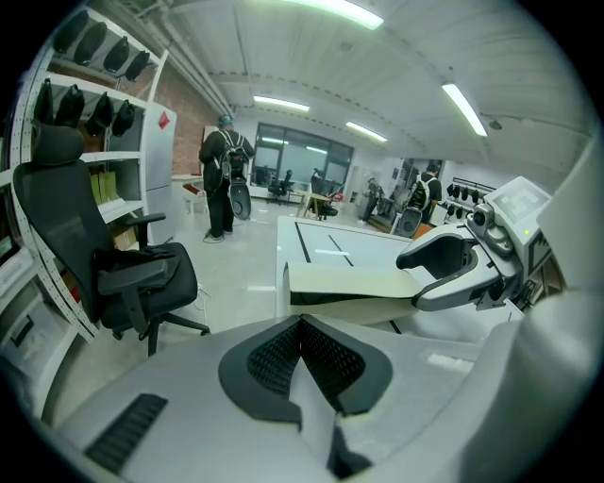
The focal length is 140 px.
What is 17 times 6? 17 times 6 is 102.
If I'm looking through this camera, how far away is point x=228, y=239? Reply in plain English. Roughly 184 cm from the viewpoint.
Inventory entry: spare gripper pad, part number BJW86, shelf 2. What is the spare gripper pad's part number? The part number is BJW86.
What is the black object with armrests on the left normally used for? It is an office chair, normally used for sitting at a desk.
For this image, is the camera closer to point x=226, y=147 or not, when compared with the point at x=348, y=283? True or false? false
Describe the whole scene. This is a wide-angle view of a bright indoor workspace with white tables, shelves and ceiling lights. A black office chair stands on the left, and people wearing gear on their backs are further back in the room. Gripper jaws are visible in the foreground, and another gripper-like device is on the right.
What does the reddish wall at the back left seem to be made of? Brick
